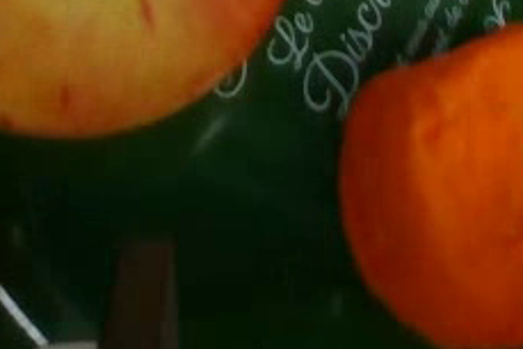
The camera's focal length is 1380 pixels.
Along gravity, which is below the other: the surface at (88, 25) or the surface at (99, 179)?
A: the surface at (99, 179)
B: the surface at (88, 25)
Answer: A: the surface at (99, 179)
